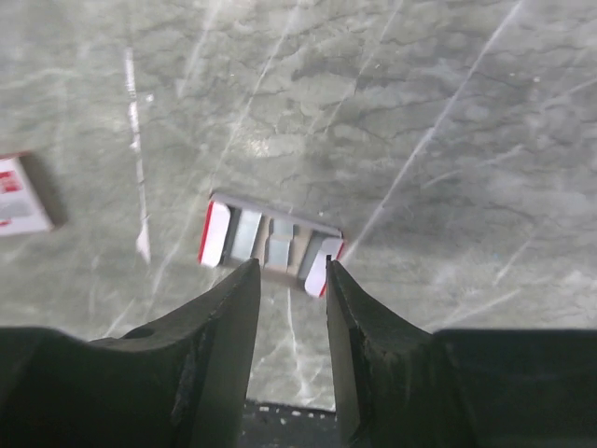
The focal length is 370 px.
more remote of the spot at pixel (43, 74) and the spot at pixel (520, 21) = The spot at pixel (43, 74)
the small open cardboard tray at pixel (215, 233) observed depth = 18.3 cm
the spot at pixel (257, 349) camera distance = 23.0 cm
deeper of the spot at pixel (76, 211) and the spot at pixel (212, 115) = The spot at pixel (76, 211)
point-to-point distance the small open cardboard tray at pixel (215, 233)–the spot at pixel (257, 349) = 8.9 cm
